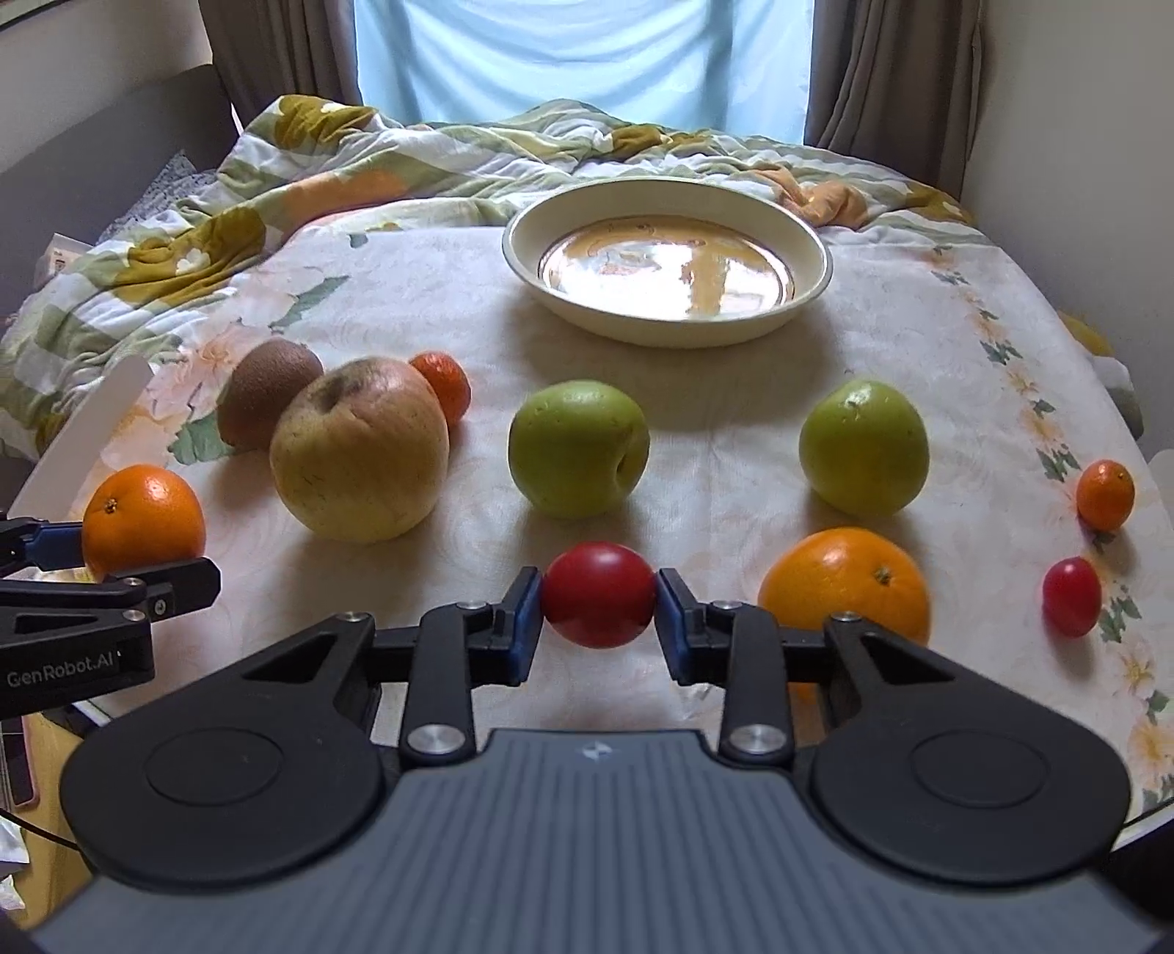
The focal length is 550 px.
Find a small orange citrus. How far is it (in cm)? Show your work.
Position in the image: (442, 362)
Opposite edges: (426, 351), (465, 412)
Apparent size = sqrt((465 - 426)^2 + (412 - 351)^2) = 72 px
Real size ≈ 3.2 cm
Depth = focal length * real size / apparent size = 550 * 3.2 / 72 = 24.4 cm
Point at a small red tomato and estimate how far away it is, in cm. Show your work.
Position in the image: (596, 588)
Opposite edges: (598, 542), (598, 647)
Apparent size = 647 - 542 = 105 px
Real size ≈ 2.6 cm
Depth = focal length * real size / apparent size = 550 * 2.6 / 105 = 13.6 cm
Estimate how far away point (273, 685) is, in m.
0.061
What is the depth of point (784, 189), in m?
0.796
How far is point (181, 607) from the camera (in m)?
0.126
